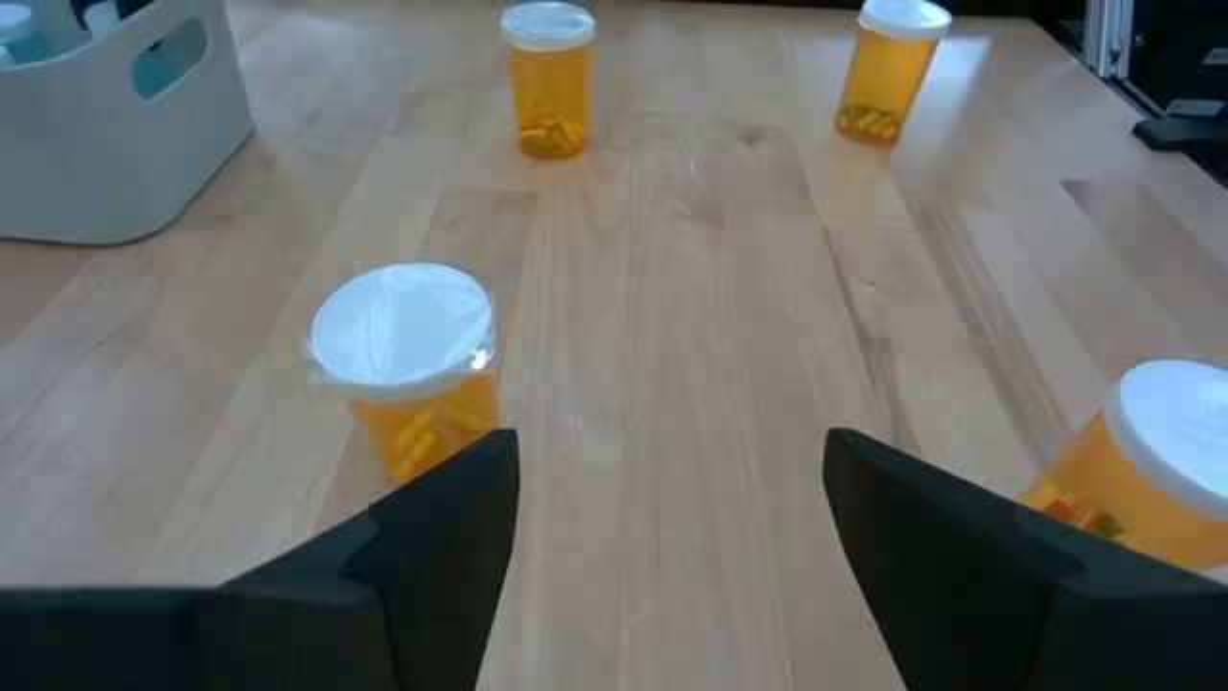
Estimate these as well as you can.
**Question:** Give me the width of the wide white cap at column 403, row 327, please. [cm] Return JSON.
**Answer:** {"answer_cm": 4.5}

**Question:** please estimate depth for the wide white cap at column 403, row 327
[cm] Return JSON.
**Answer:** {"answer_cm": 15.6}

